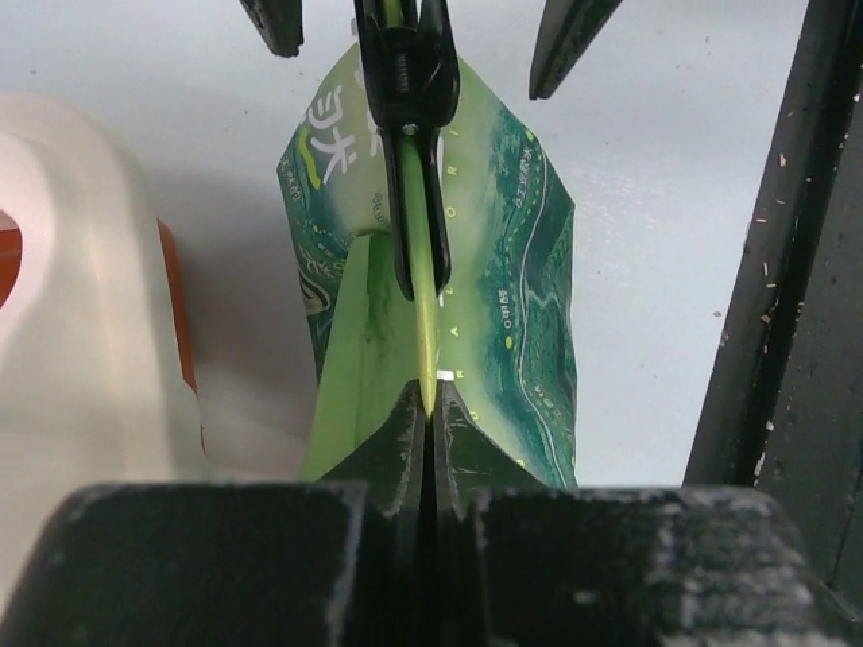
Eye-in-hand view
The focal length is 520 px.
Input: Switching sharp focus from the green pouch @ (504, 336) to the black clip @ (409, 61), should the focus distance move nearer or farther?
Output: Nearer
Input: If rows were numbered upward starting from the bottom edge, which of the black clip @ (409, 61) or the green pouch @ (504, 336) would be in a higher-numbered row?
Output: The black clip
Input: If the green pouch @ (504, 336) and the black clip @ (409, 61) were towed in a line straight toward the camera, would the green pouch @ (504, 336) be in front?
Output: No
